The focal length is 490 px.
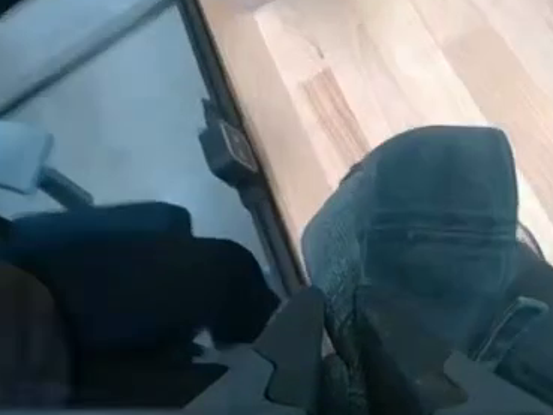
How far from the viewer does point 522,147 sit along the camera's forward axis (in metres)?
0.378

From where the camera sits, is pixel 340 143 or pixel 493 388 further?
pixel 340 143

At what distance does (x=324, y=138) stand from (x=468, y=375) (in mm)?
413

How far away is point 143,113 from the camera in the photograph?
1.542m

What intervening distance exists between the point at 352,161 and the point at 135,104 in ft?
4.167

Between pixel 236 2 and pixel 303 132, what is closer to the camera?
pixel 303 132

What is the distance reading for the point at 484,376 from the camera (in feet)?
0.205

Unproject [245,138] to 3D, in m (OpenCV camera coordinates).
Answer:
(-0.032, -0.071, 0.511)

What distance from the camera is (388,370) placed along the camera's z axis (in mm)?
72

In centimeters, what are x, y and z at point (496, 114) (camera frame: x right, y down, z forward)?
(18.1, -7.6, 39.6)

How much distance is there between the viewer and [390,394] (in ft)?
0.247

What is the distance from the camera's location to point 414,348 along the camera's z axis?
0.071 metres

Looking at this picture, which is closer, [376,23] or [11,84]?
[376,23]

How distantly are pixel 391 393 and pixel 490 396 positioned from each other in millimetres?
20

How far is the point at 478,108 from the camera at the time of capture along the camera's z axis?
0.405 m

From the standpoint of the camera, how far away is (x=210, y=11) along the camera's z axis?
1.957ft

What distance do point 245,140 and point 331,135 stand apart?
0.313 ft
